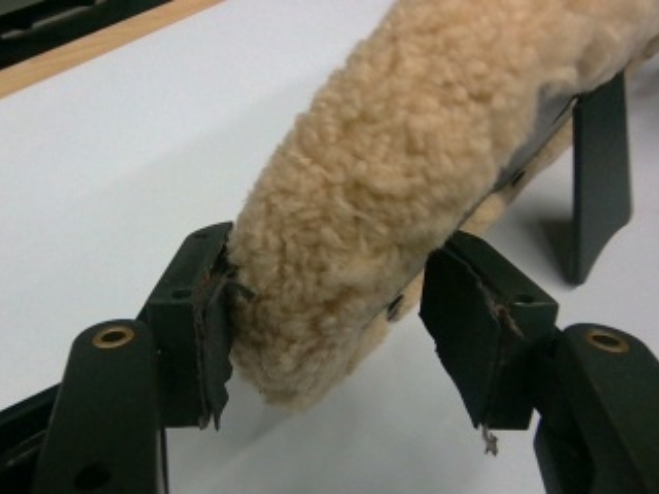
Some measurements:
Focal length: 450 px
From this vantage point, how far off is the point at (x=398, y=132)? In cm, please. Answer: 7.8cm
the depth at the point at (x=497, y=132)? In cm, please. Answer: 7.8cm
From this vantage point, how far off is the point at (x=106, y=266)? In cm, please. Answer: 19.0cm
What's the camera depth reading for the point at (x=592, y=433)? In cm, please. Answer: 6.3cm
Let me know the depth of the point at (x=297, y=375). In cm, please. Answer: 9.1cm
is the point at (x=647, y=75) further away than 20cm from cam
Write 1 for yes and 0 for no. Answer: 1
